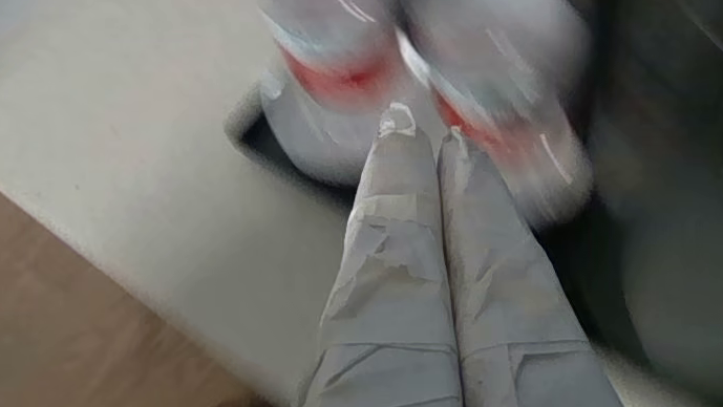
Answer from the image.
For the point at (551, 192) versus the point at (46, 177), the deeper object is the point at (46, 177).
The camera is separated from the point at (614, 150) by 0.35 metres.
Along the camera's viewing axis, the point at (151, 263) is 0.39 metres out.
